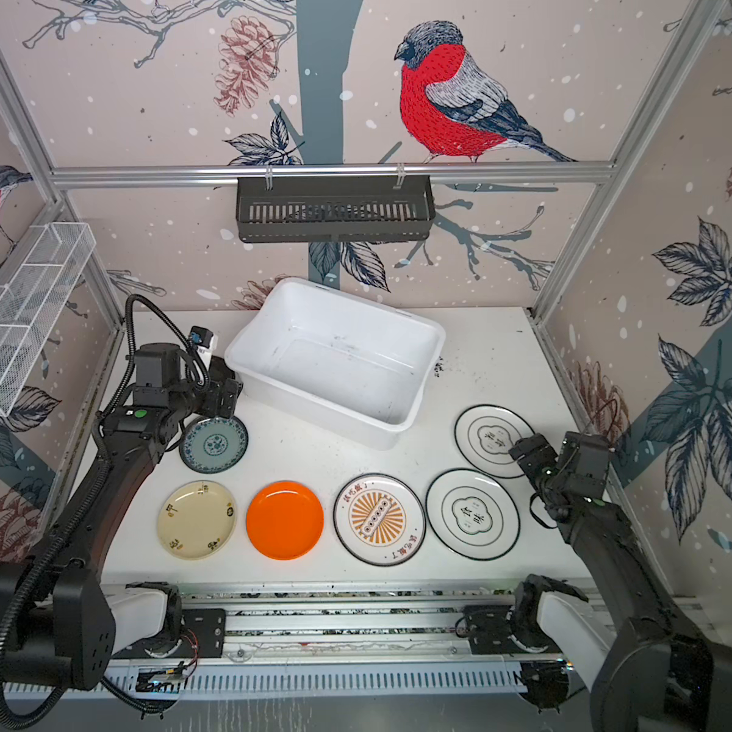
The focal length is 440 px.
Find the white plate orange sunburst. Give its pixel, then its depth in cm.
(379, 516), 87.0 cm
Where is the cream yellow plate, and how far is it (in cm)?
(197, 516), 87.6 cm
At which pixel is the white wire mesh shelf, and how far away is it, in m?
(30, 287), 0.854 m
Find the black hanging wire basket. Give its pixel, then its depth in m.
(315, 209), 1.071 m
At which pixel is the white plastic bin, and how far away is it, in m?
(352, 364), 1.128 m
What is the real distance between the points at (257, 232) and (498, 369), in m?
0.680
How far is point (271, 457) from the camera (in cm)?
96.6
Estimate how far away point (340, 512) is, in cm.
87.4
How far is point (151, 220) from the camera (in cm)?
105.7
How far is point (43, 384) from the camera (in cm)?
96.3
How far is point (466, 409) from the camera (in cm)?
101.5
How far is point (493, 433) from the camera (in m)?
0.987
